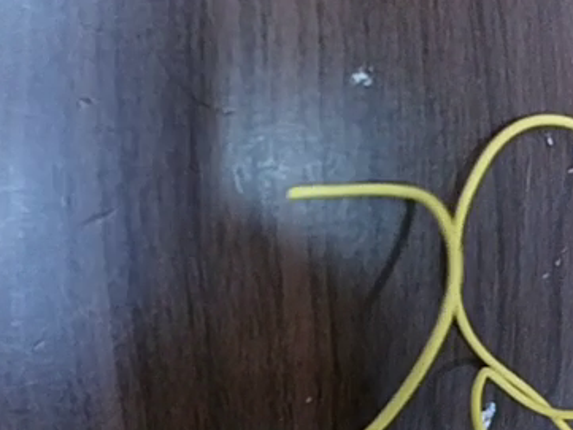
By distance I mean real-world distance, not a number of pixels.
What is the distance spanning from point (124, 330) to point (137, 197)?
0.024m

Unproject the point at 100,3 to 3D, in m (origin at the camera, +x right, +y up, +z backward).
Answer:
(-0.031, 0.035, -0.081)

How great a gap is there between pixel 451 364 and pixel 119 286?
65 mm

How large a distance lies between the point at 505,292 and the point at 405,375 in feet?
0.085

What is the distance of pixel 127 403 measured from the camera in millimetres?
92

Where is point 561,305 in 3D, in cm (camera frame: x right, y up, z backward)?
(5.9, -2.0, -10.4)

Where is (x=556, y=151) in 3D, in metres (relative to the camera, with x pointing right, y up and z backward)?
(0.054, 0.013, -0.098)

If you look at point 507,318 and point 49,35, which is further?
point 507,318

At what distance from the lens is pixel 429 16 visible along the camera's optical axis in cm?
9.0

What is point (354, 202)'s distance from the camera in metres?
0.093

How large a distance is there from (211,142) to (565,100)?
7.0 centimetres

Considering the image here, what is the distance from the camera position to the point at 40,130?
0.083 metres

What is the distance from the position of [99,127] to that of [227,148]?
22 mm

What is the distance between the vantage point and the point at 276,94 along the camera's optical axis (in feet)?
0.289

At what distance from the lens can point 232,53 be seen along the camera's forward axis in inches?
3.38

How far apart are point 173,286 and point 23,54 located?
4.7 centimetres

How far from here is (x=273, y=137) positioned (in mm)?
89

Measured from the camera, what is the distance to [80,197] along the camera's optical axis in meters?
0.085

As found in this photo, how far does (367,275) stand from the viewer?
0.096 m
